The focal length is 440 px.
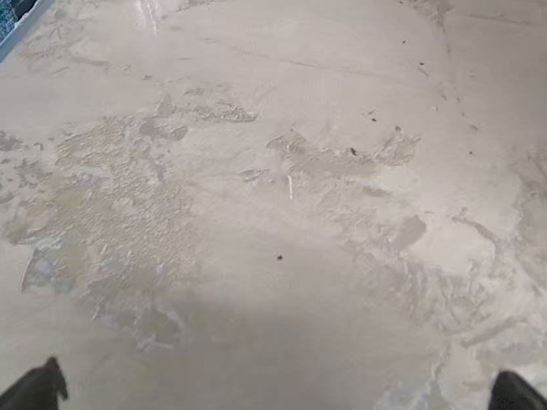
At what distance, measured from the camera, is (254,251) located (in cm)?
19.0

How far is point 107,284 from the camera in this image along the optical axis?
184mm

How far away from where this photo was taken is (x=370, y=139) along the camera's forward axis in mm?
217

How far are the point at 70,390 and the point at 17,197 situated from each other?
0.090 meters

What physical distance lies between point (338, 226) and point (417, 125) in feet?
0.231

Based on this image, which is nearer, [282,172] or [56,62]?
[282,172]

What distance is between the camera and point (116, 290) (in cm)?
18.3

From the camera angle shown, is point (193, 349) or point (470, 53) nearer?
point (193, 349)

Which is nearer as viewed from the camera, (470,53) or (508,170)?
(508,170)

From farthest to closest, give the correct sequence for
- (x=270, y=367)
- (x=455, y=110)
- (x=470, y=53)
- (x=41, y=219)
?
(x=470, y=53) → (x=455, y=110) → (x=41, y=219) → (x=270, y=367)

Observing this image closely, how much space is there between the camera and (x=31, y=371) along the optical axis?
0.165 metres

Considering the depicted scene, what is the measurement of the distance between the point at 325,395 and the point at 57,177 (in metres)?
0.151

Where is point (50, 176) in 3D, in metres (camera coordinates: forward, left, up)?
(0.212, 0.107, 0.014)

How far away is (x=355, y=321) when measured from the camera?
6.84 inches

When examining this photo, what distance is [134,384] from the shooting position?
6.53 inches

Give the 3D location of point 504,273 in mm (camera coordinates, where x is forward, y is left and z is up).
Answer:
(180, -93, -25)

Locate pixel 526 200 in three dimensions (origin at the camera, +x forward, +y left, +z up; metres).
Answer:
(0.197, -0.113, 0.003)

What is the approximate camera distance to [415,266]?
184 millimetres

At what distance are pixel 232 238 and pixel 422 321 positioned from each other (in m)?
0.082

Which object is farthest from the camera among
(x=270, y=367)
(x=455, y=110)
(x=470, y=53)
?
(x=470, y=53)

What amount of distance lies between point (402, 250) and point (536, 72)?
0.449 feet

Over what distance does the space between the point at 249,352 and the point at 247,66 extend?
14.7 centimetres

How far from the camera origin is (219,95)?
0.771 ft
